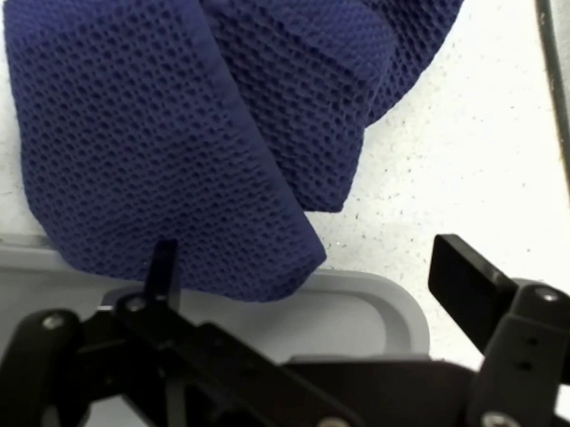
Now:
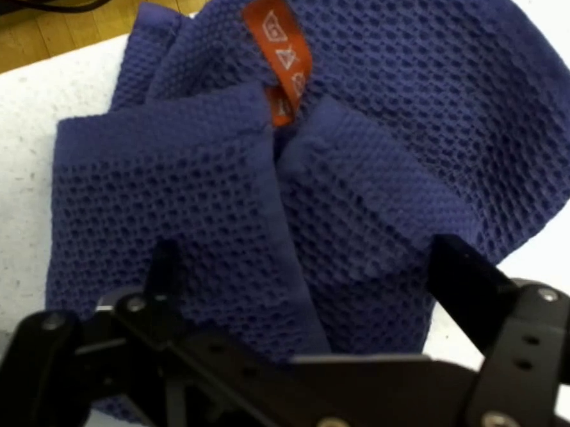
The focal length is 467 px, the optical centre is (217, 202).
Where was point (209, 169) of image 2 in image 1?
[143, 11]
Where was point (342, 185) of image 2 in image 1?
[262, 13]
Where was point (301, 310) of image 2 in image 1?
[245, 129]
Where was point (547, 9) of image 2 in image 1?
out of view
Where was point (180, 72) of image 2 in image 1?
out of view
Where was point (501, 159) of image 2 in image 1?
out of view
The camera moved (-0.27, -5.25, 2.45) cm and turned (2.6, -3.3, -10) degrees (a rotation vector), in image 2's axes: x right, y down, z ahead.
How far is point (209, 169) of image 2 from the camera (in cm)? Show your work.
In image 1: (143, 11)
Lens distortion: small
Without the rotation = (143, 11) rotated by (-2.6, 3.3, 10) degrees = (203, 29)
Disparity in y = 29 − 169 = -140 px
Pixels from centre = 29 − 202 = -173 px
Depth = (focal length × move down − pixels from centre × move ahead) ÷ disparity = (467 × (-5.25) − (-173) × 2.45) ÷ (-140) = (-2451.75 − (-423.85)) ÷ (-140) = -2027.9 ÷ (-140) = 14.5 cm
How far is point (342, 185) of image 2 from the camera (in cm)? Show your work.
In image 1: (262, 13)
Lens distortion: small
Without the rotation = (262, 13) rotated by (-2.6, 3.3, 10) degrees = (318, 48)
Disparity in y = 48 − 185 = -137 px
Pixels from centre = 48 − 202 = -154 px
Depth = (focal length × move down − pixels from centre × move ahead) ÷ disparity = (467 × (-5.25) − (-154) × 2.45) ÷ (-137) = (-2451.75 − (-377.3)) ÷ (-137) = -2074.45 ÷ (-137) = 15.1 cm
